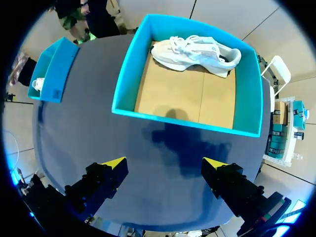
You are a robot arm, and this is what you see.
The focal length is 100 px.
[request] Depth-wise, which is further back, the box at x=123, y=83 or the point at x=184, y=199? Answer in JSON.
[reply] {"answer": "point at x=184, y=199"}
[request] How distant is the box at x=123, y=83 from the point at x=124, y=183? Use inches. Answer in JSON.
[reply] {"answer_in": 13.8}
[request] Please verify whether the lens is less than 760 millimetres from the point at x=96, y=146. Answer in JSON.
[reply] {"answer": true}
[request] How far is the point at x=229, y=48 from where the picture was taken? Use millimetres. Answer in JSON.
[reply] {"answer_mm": 227}
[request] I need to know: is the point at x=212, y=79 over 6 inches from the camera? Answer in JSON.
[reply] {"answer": true}
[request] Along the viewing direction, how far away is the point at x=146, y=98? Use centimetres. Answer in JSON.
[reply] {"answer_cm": 31.7}
